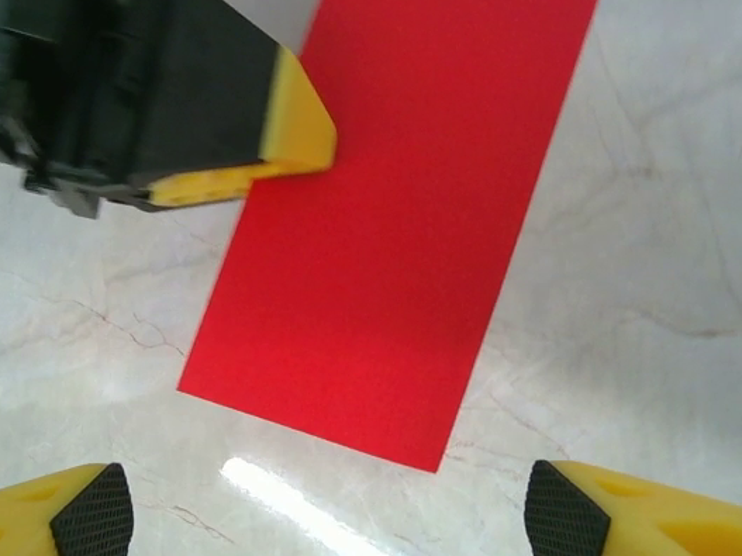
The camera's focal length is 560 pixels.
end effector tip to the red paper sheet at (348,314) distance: 9.9 cm
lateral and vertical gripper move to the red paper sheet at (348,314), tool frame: 0.8 cm to the right, then 2.1 cm down
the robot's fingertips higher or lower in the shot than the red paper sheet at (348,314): lower
